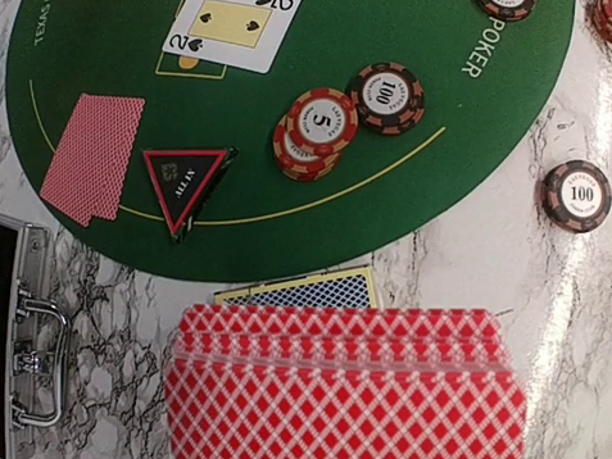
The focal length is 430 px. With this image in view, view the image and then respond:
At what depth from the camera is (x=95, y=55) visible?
301 millimetres

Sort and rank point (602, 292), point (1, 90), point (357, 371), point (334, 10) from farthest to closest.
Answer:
1. point (1, 90)
2. point (334, 10)
3. point (602, 292)
4. point (357, 371)

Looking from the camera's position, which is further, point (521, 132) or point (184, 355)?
point (521, 132)

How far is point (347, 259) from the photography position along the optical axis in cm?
24.5

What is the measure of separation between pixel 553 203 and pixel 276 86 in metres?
0.178

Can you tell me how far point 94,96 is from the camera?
297 millimetres

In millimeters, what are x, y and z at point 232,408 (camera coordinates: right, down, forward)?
(-12, 28, 65)

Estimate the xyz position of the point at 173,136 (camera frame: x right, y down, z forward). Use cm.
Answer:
(-8.8, -6.3, 27.7)

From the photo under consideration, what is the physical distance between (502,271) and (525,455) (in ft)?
0.382

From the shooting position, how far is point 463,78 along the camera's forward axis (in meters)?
0.236

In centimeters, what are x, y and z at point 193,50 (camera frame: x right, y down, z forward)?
(-7.9, -12.5, 27.9)

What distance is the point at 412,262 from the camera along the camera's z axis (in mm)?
238

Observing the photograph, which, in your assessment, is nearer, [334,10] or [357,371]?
[357,371]

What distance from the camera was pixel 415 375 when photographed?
2.32 inches

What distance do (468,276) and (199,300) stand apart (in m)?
0.164

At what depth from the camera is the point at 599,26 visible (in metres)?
0.214

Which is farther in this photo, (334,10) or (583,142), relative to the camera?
(334,10)

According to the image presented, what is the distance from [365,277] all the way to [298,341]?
15.9 cm

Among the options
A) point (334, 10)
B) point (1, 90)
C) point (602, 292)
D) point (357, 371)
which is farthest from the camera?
point (1, 90)

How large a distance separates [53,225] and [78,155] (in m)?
0.058

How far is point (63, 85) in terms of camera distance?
0.307 metres

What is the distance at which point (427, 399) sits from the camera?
0.058 m

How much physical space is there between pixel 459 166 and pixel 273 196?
110 mm
